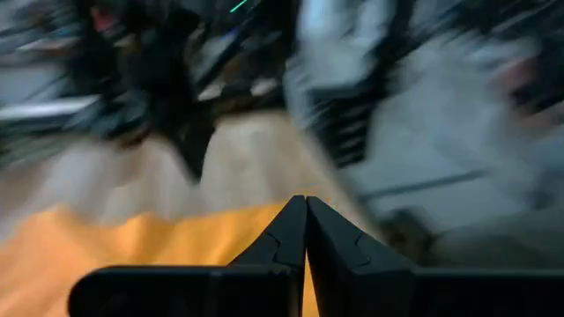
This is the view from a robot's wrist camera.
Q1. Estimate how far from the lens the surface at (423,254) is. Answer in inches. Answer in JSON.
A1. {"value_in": 10.8}

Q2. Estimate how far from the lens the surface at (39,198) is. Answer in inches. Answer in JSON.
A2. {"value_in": 15.8}

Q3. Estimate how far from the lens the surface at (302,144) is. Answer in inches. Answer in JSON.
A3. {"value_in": 20.8}

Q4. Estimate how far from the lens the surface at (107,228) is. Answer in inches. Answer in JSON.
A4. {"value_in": 13.9}

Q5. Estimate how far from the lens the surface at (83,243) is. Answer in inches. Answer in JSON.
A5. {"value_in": 13.1}

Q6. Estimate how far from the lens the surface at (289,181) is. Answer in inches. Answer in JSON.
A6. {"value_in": 17.0}

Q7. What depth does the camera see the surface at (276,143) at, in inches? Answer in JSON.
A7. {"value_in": 20.9}

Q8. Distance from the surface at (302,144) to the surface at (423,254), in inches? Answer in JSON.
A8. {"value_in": 11.7}

